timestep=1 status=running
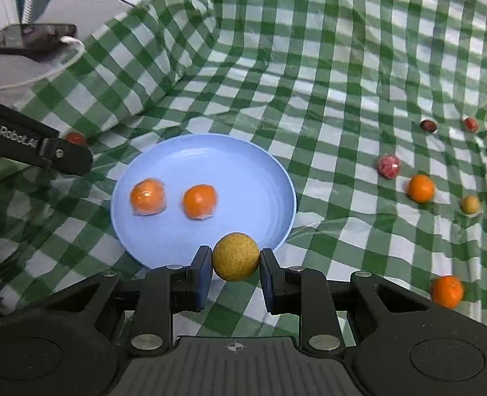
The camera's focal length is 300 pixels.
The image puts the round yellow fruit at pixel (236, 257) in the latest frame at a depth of 5.3 in.
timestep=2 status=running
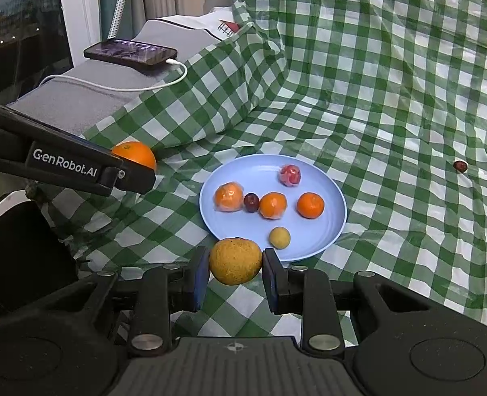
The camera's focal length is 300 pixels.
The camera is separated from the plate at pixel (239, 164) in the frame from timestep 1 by 14.7 in.
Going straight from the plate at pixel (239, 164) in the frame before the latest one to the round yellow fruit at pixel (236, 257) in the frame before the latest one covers 9.8 in.
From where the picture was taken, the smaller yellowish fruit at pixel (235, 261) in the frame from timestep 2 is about 5.3 in away.
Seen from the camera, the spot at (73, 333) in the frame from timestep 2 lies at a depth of 2.1 in.
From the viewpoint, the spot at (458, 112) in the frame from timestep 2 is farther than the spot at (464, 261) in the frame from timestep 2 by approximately 7.4 in.
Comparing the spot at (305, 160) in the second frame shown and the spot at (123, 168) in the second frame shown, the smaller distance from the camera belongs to the spot at (123, 168) in the second frame shown.
